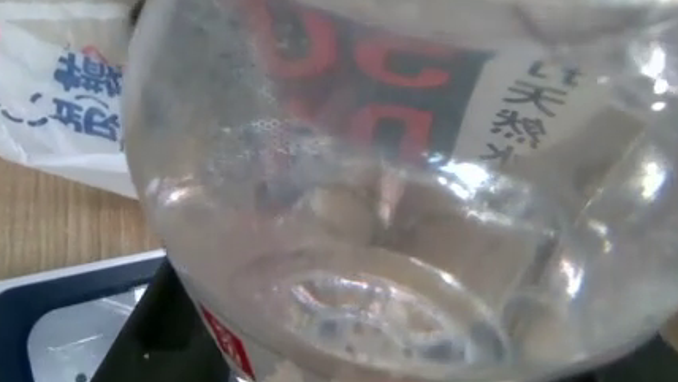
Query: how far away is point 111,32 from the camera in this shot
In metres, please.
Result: It's roughly 0.319 m from the lens.
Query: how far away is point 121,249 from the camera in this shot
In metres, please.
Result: It's roughly 0.275 m from the lens.
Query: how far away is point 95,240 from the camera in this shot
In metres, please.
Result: It's roughly 0.266 m from the lens.
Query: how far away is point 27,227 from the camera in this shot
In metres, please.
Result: It's roughly 0.244 m from the lens.
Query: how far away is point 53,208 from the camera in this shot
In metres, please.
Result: It's roughly 0.254 m from the lens.
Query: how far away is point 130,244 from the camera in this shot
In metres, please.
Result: It's roughly 0.279 m from the lens.
